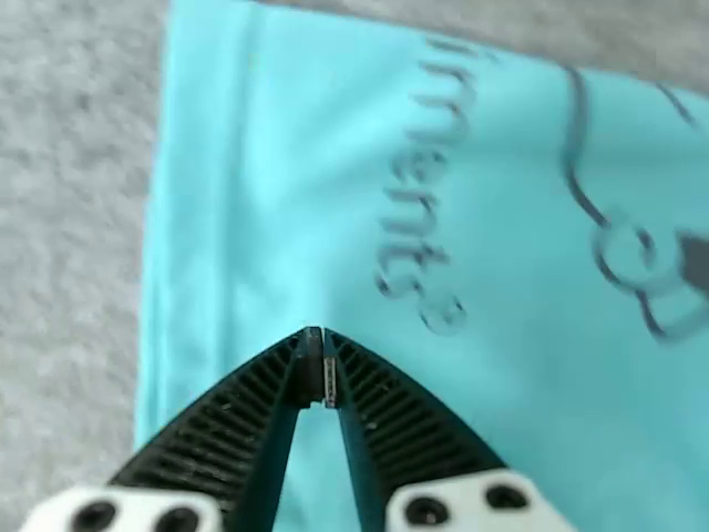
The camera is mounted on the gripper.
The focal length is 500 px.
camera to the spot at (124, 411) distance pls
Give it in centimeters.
About 15.4 cm from the camera.
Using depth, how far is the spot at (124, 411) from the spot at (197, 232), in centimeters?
About 6.2 cm.
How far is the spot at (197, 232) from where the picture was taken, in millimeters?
I'd estimate 138 mm.
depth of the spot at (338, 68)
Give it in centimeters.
Roughly 13.1 cm from the viewpoint.
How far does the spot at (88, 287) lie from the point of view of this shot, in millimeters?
I'd estimate 147 mm.
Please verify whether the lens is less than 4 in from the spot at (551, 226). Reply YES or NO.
NO.
